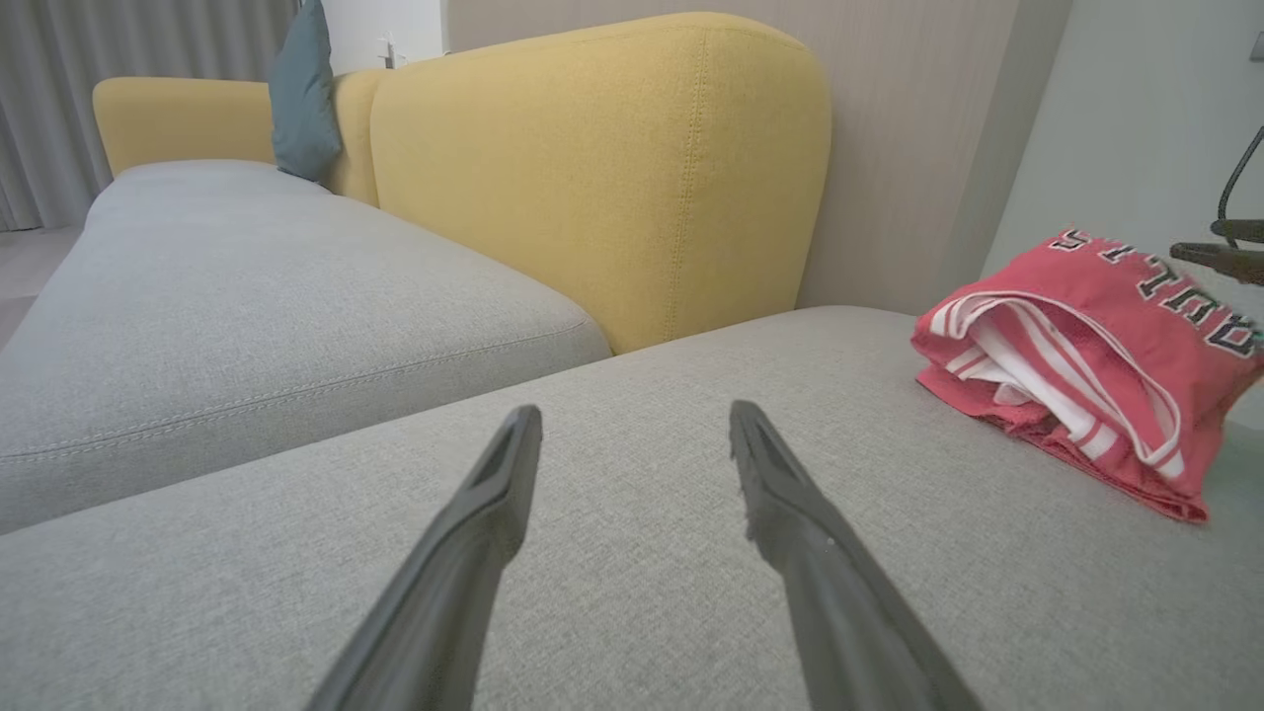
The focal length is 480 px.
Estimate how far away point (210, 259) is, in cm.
56.5
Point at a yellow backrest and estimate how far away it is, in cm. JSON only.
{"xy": [592, 179], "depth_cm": 60.2}
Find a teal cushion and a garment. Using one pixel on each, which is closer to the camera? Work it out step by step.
Teal cushion: pixel (305, 94), depth: about 132.8 cm
Garment: pixel (1087, 364), depth: about 26.9 cm
Compare the depths: 26.9 < 132.8
Closer to the camera: garment
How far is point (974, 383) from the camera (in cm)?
31.4
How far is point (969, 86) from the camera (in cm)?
54.7
